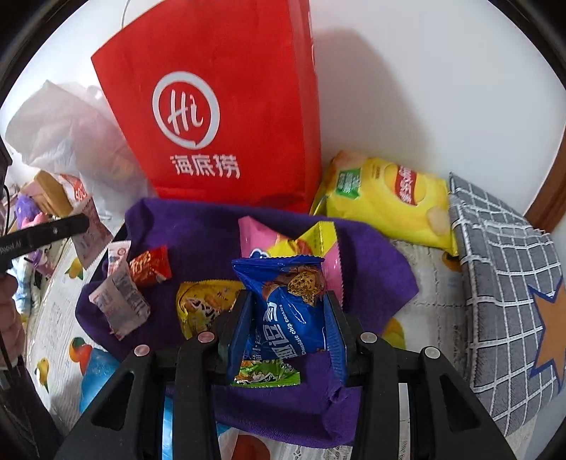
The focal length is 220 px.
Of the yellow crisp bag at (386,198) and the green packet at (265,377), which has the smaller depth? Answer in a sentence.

The green packet is closest.

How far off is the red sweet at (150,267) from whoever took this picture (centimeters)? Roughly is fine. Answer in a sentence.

That's 22 centimeters.

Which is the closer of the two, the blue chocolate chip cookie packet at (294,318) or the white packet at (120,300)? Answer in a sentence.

The blue chocolate chip cookie packet is closer to the camera.

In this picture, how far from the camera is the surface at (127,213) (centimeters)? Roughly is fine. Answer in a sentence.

I'd estimate 26 centimeters.

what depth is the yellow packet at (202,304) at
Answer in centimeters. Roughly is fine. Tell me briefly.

Roughly 16 centimeters from the viewpoint.

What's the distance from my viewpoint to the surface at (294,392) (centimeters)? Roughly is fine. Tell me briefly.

Maybe 15 centimeters.

